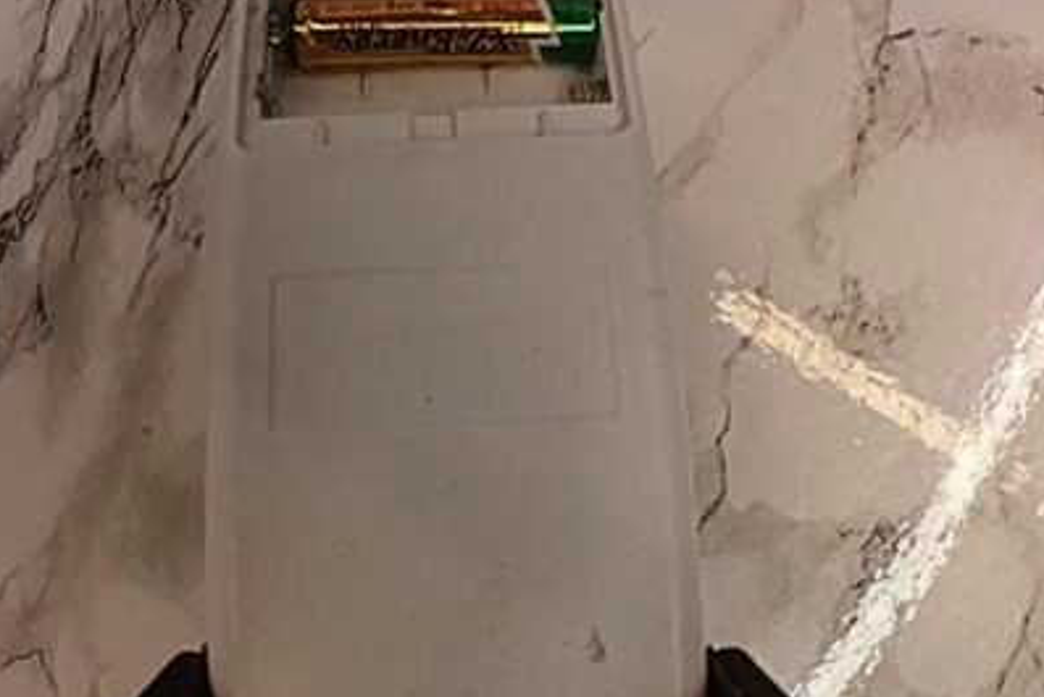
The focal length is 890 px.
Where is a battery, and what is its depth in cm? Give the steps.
Pixel: (411, 30)
Edges: (290, 33), (598, 26)
Apparent size = √((598 - 290)² + (33 - 26)²) = 308 px
Real size ≈ 4.2 cm
Distance from the camera = focal length · real size / apparent size = 890 · 4.2 / 308 = 12.1 cm
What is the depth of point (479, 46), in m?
0.12
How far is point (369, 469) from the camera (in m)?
0.09
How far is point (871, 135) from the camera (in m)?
0.15
